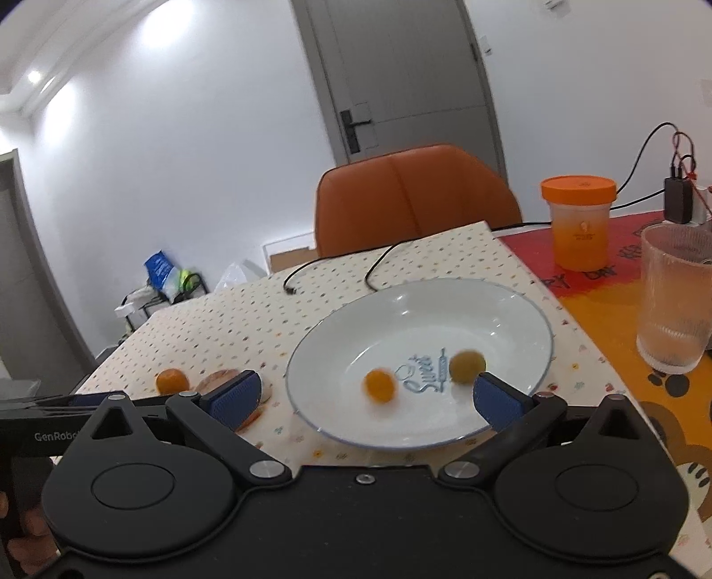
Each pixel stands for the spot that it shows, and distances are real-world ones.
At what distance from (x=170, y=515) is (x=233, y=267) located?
6.084 feet

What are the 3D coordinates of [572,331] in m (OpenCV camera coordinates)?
(0.182, 0.032, 0.251)

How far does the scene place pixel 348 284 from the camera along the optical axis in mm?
478

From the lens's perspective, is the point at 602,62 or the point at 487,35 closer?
the point at 602,62

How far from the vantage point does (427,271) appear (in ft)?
1.486

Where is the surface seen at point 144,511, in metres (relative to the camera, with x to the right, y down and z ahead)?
(-0.037, 0.036, 0.037)

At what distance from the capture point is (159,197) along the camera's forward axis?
1.712m

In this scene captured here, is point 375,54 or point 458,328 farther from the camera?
point 375,54

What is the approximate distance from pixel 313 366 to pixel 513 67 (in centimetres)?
147.3

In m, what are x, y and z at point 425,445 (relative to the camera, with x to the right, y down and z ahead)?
(0.031, 0.079, 0.161)

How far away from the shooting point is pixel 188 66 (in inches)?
54.03

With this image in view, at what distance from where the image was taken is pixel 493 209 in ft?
2.315

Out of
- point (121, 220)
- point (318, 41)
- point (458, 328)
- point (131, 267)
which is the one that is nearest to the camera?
point (458, 328)

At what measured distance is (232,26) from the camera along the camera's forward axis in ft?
4.205

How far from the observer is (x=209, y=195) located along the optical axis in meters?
1.716

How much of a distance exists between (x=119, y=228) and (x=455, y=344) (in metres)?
2.378

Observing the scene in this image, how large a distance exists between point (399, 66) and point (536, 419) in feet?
5.866

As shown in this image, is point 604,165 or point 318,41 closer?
point 604,165

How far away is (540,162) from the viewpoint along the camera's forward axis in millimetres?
1197

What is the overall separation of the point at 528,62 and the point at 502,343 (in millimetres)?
1276

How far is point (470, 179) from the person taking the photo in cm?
71.2

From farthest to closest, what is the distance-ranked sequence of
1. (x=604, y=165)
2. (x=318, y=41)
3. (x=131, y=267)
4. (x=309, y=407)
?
1. (x=131, y=267)
2. (x=318, y=41)
3. (x=604, y=165)
4. (x=309, y=407)

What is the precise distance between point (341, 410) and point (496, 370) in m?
0.122
